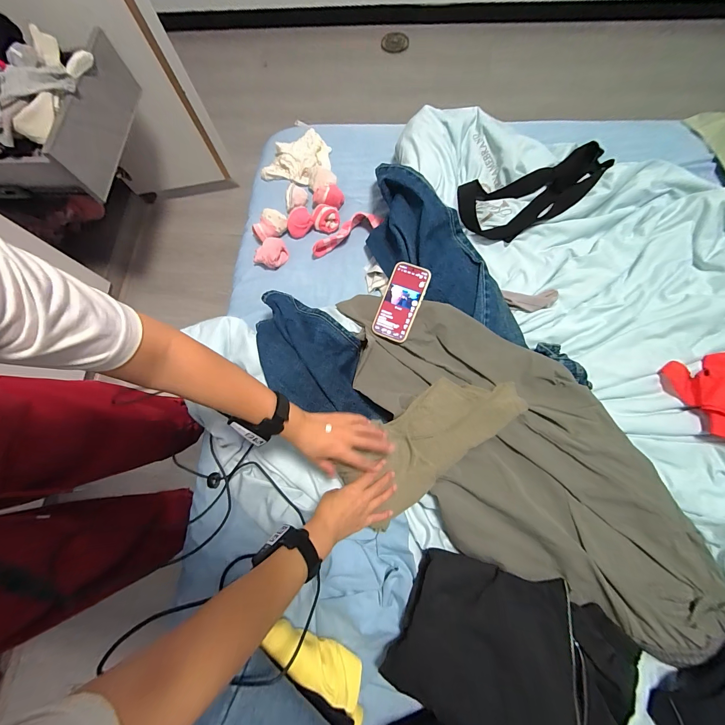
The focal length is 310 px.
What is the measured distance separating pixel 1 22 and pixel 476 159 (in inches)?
45.11

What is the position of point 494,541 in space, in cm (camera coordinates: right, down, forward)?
(23.6, 31.8, 54.6)

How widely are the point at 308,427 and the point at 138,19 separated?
1.161m

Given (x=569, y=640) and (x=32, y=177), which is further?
(x=32, y=177)

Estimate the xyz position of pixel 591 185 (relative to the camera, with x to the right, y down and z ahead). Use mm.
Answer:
(549, -425, 735)

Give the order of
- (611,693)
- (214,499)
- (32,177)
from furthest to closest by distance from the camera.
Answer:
(32,177)
(214,499)
(611,693)

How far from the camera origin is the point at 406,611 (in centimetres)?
52.5

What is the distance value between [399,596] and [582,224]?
35.89 inches

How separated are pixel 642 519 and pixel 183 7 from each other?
2554 mm

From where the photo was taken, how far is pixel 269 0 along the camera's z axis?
1619 millimetres

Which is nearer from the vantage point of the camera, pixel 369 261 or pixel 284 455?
pixel 284 455

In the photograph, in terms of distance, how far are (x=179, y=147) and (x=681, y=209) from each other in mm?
1545

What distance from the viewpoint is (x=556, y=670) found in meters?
0.464

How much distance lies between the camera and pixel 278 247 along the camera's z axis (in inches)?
29.69

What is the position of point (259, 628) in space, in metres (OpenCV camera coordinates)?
(-0.106, 0.274, 0.316)

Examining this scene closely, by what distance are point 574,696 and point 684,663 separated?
184mm

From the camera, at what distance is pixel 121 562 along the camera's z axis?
0.567 m

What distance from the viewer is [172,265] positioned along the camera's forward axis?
1261 mm

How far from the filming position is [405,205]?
668mm

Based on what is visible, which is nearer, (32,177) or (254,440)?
(254,440)

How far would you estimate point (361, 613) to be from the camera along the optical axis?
54.7cm

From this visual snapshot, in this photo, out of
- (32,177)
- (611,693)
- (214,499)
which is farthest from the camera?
(32,177)

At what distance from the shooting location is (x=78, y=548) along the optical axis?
53.6 centimetres
